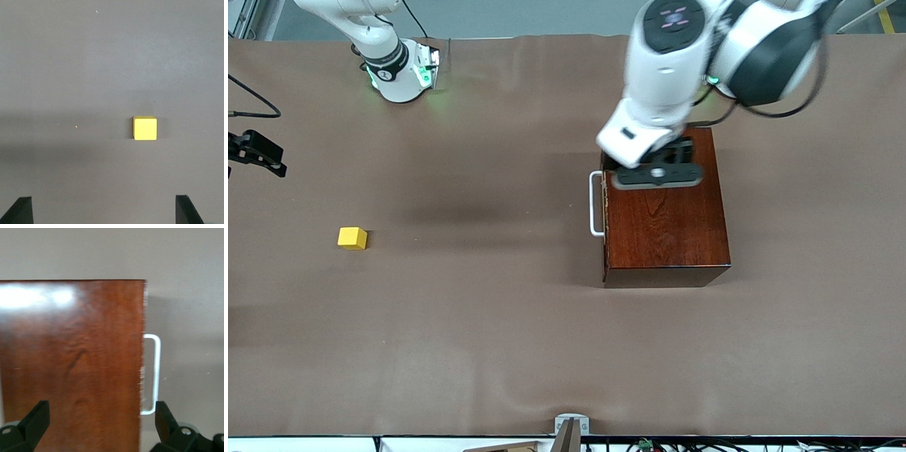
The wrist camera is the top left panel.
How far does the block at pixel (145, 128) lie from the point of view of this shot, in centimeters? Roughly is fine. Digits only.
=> 55
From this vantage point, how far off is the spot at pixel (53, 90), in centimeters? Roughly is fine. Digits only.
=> 59
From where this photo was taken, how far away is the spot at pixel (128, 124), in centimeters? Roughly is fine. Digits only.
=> 60
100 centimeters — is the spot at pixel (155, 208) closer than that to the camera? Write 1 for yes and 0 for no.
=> 1
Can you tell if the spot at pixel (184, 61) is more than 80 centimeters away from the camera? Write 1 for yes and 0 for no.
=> 0
